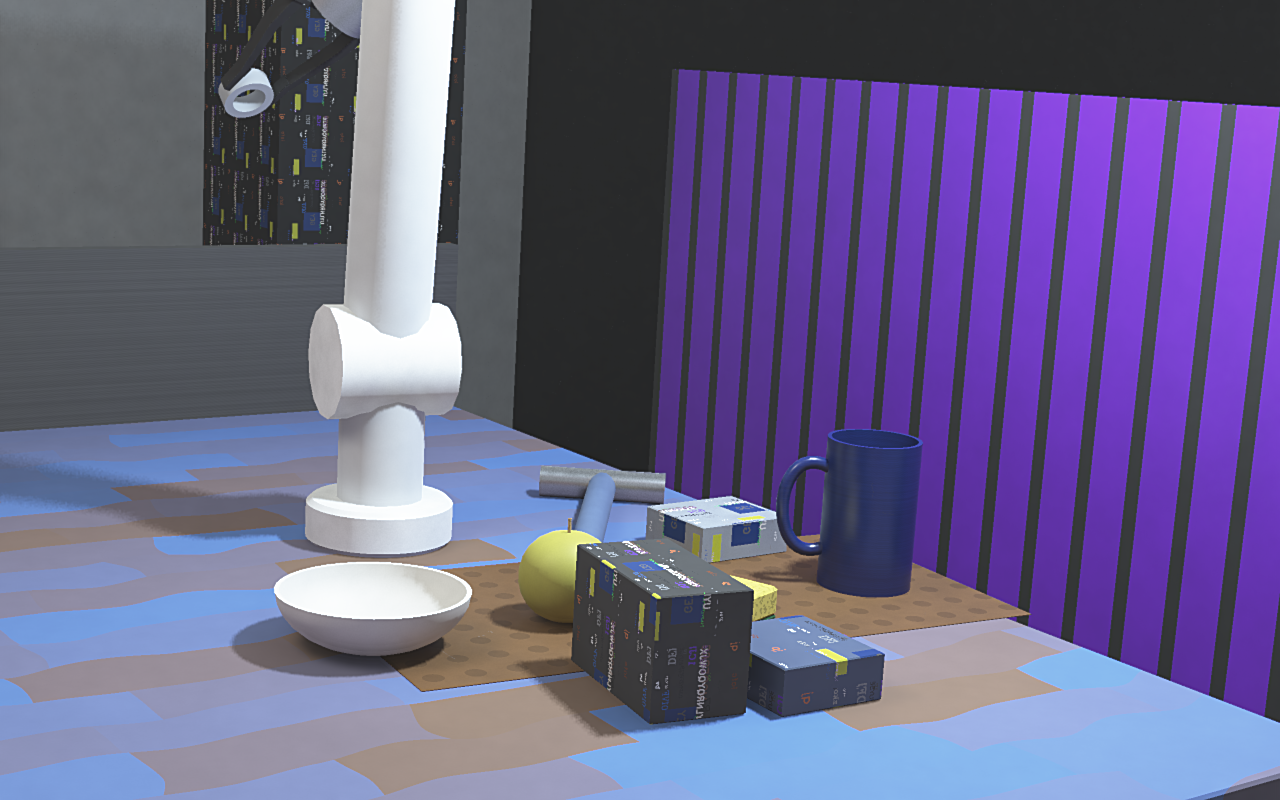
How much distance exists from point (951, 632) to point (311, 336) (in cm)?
54.0

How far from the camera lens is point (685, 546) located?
56.27 inches

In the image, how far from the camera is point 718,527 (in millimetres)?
1418

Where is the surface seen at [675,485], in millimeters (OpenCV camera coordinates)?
(42, 102, 2169)

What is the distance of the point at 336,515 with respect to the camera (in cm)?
138.0

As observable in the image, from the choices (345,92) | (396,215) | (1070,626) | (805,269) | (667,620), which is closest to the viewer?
(667,620)

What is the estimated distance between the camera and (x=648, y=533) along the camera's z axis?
1.47 metres

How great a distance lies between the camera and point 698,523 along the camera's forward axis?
1.42 m

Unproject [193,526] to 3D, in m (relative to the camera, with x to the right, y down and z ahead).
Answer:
(-0.355, 0.101, 1.442)

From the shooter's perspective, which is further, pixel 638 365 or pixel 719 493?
pixel 638 365

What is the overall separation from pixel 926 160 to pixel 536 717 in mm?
901

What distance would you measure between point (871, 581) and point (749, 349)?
0.71 m

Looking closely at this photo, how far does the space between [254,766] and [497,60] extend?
15.586ft

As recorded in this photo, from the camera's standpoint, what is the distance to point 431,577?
4.037ft

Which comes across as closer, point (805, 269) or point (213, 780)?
point (213, 780)

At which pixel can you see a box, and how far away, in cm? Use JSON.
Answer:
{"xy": [662, 629], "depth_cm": 105.8}

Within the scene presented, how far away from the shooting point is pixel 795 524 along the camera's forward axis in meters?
1.99

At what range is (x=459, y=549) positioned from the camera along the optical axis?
1.42 meters
